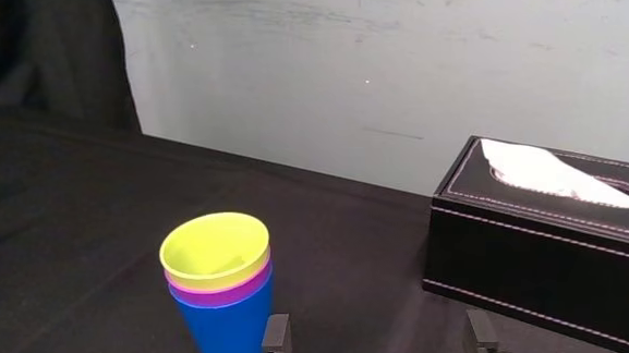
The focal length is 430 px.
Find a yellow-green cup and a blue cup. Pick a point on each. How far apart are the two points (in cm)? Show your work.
Yellow-green cup: at (213, 252), depth ≈ 28.9 cm
Blue cup: at (228, 331), depth ≈ 25.7 cm
Offset across the image ≈ 4.7 cm
Depth offset = 28.9 - 25.7 = 3.2 cm
Distance = √(offset across the image² + depth offset²) = √(4.7² + 3.2²) = 5.7 cm
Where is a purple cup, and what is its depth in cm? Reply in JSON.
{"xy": [230, 295], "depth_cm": 24.2}
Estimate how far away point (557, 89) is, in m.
0.613
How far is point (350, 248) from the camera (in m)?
0.417
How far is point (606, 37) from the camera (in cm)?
55.8
